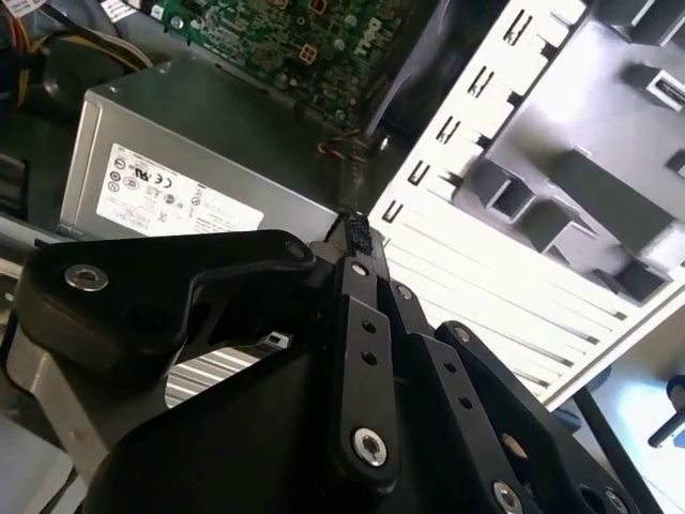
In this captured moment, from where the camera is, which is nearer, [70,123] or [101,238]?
[101,238]

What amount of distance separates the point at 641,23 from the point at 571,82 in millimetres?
53

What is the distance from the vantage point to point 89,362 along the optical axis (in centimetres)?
6.5

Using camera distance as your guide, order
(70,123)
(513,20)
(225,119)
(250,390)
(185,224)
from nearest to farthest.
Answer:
(250,390) < (513,20) < (185,224) < (225,119) < (70,123)

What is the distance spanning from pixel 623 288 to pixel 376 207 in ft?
1.072

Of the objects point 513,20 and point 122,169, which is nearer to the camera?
point 513,20

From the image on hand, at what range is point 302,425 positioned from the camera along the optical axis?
2.75 inches

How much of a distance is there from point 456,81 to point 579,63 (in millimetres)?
213

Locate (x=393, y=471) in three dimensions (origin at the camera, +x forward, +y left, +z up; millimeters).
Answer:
(61, -7, -31)

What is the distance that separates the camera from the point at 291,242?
113 millimetres

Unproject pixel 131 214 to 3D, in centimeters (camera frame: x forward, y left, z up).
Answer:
(21.9, 11.0, 2.2)

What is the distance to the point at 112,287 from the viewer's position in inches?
2.79

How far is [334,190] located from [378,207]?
49 millimetres

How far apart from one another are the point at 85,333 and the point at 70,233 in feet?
0.641

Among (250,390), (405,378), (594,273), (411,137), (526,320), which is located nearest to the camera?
(250,390)

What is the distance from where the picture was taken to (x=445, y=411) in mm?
77

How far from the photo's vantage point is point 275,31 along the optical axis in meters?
0.300

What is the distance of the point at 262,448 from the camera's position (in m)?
0.063

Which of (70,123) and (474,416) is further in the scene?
(70,123)

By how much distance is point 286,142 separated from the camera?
0.264 m

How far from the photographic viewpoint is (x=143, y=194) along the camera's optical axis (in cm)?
21.3

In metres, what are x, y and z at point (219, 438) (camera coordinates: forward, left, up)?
(0.061, 0.018, -0.026)
